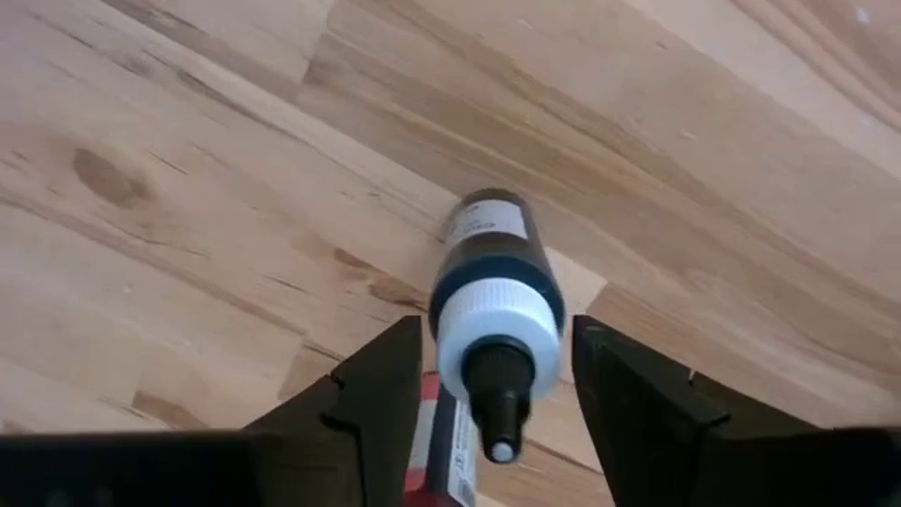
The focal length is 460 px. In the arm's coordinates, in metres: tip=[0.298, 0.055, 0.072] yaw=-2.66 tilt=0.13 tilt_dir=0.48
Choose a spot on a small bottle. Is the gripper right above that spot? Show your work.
Small bottle: pixel (496, 307)
Where the gripper would land: (503, 333)
Error right in the picture ≈ -0.001 m
Error up in the picture ≈ 0.013 m
Picture right, in the arm's axes = (cos(yaw), sin(yaw)) = (cos(-2.66), sin(-2.66)) = (-0.886, -0.463)
Picture up, in the arm's axes = (-sin(yaw), cos(yaw)) = (0.463, -0.886)
Move = error right × picture right + error up × picture up = -0.001 × (-0.886, -0.463) + 0.013 × (0.463, -0.886) = (0.007, -0.011) m
New position = tip + move = (0.298, 0.055) + (0.007, -0.011) = (0.305, 0.044) m
Distance to move = √(0.007² + (-0.011)²) = 0.013 m
Lined up (within 0.02 m)? 0.013 < 0.02, so yes
